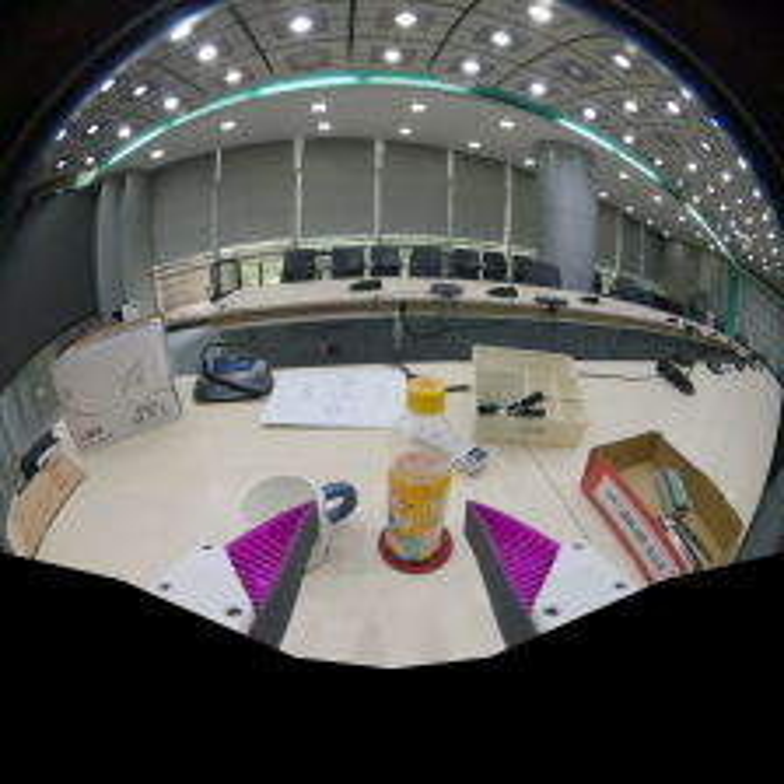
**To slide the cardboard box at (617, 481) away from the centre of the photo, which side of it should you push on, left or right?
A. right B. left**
B

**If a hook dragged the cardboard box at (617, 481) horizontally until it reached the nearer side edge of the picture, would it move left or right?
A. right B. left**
A

